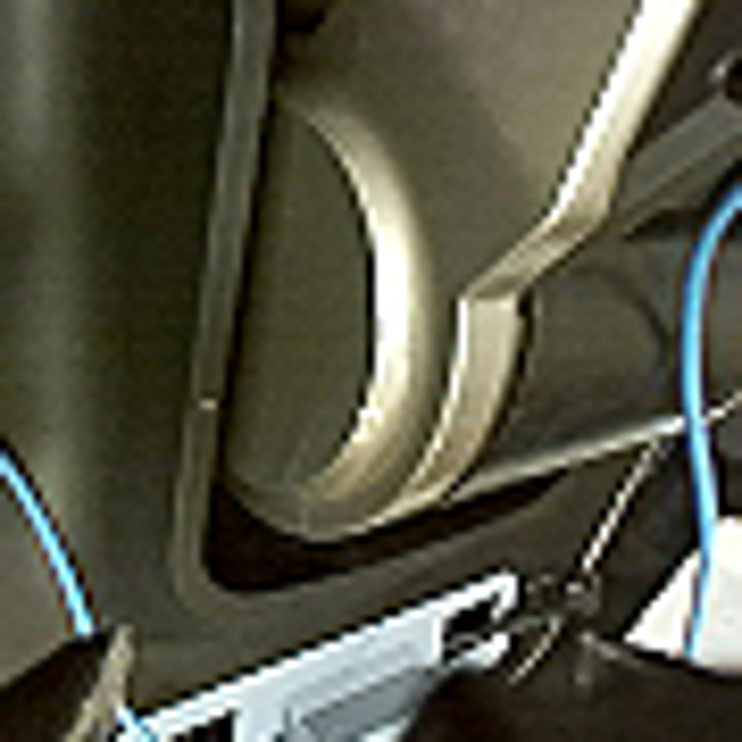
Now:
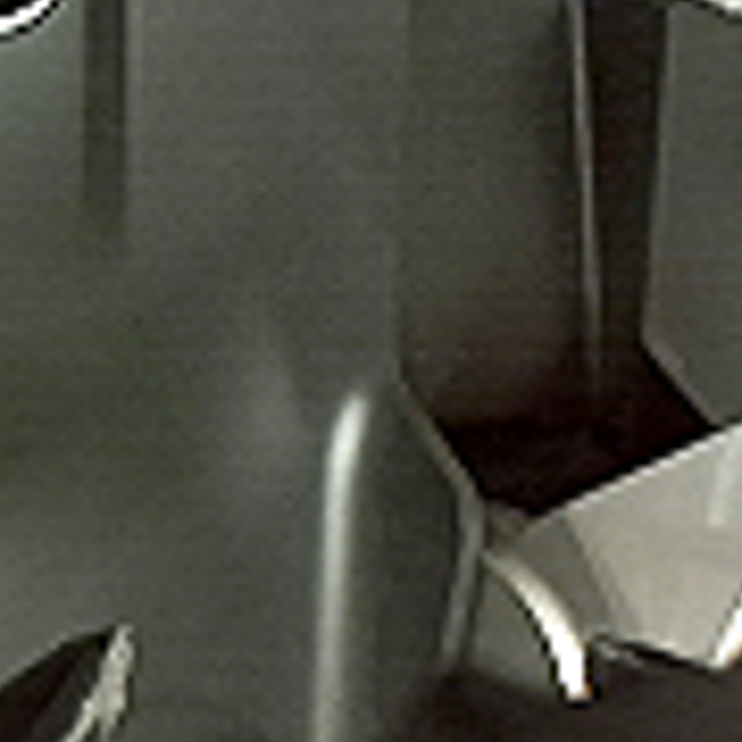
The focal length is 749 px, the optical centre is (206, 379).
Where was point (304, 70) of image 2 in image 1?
out of view
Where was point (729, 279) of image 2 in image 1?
out of view
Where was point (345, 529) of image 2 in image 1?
[65, 59]
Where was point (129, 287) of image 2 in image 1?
out of view
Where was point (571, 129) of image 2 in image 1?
out of view
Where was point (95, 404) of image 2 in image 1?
out of view
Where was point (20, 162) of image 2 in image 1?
out of view
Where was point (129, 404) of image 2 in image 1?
out of view
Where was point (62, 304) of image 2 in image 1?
out of view
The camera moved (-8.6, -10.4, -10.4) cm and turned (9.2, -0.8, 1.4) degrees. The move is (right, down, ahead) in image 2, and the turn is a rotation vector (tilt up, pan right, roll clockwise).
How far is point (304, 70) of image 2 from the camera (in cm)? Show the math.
Same point in image 1: out of view, so can't triangulate
Estimated depth ~ 26.4 cm
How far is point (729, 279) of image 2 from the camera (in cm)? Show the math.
Same point in image 1: out of view, so can't triangulate
Estimated depth ~ 44.4 cm
